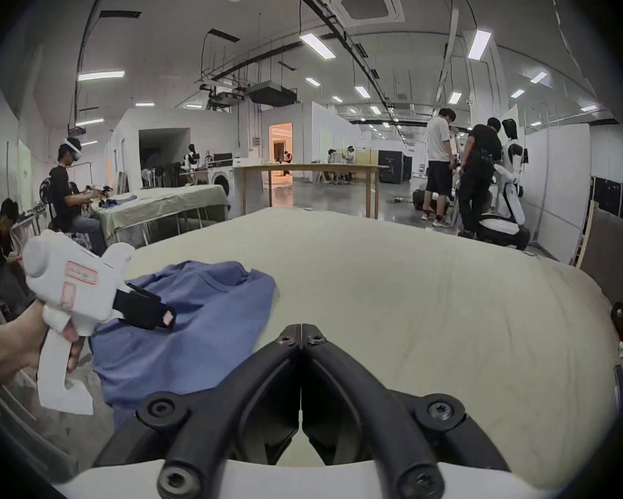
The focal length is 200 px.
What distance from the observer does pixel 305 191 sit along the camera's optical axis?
216.11 inches

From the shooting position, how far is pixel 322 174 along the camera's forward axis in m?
6.758

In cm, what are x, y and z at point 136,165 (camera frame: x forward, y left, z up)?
(407.4, 508.9, 240.5)

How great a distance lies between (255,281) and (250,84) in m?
8.241

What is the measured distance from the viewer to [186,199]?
4.826 feet

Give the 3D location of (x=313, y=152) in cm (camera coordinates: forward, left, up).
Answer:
(653.3, -8.3, 336.9)

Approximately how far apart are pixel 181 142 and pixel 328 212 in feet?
23.113

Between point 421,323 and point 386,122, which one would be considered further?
point 386,122

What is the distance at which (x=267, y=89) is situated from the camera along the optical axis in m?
4.969

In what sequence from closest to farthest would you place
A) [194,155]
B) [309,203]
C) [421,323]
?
[421,323]
[309,203]
[194,155]

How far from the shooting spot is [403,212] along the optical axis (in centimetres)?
323.9

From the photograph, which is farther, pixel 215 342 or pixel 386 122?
pixel 386 122

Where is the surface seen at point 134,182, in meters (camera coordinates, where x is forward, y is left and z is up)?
(4.163, 5.147, 1.910)

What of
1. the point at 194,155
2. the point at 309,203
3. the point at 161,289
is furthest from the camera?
the point at 194,155

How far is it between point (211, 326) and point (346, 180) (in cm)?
684.5

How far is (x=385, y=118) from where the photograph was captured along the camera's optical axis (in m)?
6.707

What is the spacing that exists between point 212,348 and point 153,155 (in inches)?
312.78

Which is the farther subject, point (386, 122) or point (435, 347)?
point (386, 122)

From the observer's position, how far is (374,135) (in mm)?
6906

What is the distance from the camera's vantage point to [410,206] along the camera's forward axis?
3.700 m

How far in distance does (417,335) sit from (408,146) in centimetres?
859.7

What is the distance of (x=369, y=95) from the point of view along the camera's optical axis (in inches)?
224.04

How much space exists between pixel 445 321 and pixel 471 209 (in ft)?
7.826
